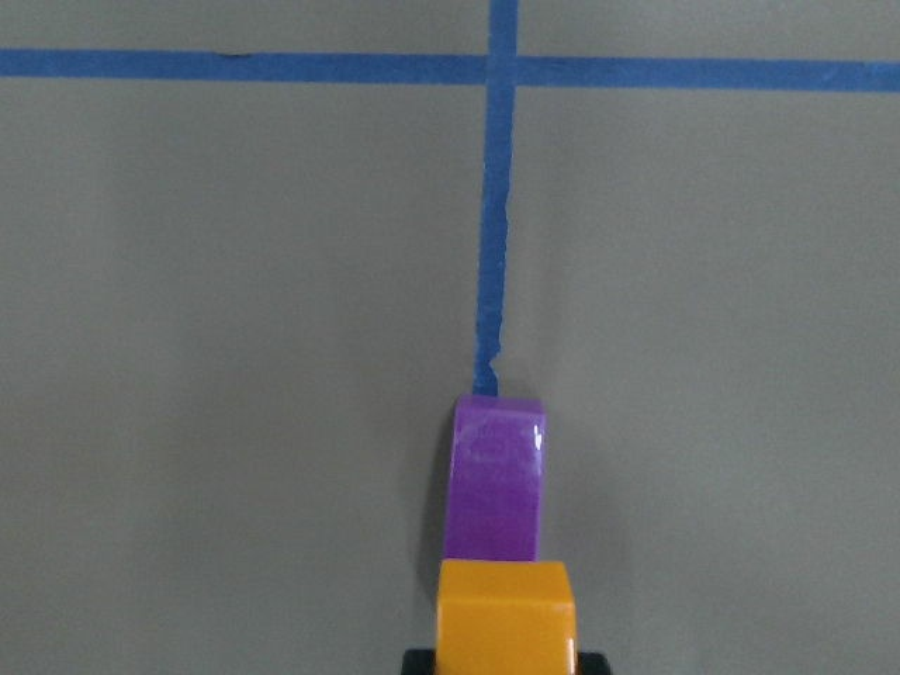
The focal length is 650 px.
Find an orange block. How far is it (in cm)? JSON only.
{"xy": [504, 616], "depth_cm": 14.5}
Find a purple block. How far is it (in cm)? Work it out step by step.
Pixel: (495, 478)
Edges: (448, 476), (541, 482)
Size in pixels = √((541 - 448)² + (482 - 476)²) = 93 px
True size ≈ 3.0 cm
Depth = focal length × true size / size in pixels = 650 × 3.0 / 93 = 21.0 cm
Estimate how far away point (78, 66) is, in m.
0.24
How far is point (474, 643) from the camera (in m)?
0.14
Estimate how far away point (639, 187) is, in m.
0.23
